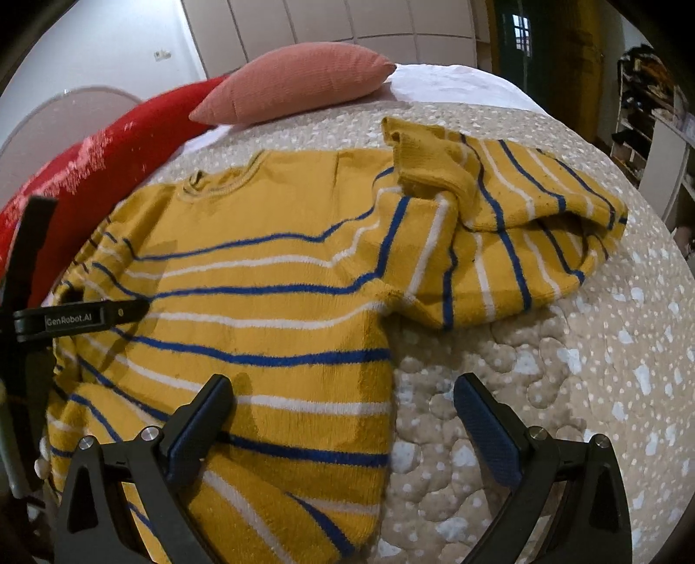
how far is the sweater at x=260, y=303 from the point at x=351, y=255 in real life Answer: 5.5 centimeters
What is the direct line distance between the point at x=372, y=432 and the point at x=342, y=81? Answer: 51.6 centimeters
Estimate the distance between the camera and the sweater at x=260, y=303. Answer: 13.8 centimeters
